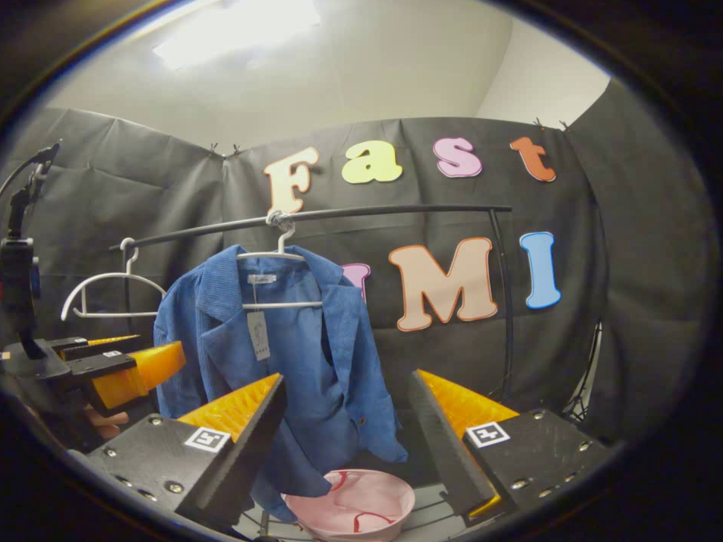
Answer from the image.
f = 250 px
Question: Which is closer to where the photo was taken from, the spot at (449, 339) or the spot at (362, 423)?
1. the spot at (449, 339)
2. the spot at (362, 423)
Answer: 2

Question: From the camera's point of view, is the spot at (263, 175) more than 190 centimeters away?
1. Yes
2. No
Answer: 2

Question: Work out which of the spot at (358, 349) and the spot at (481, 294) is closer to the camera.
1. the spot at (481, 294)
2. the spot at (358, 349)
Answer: 2

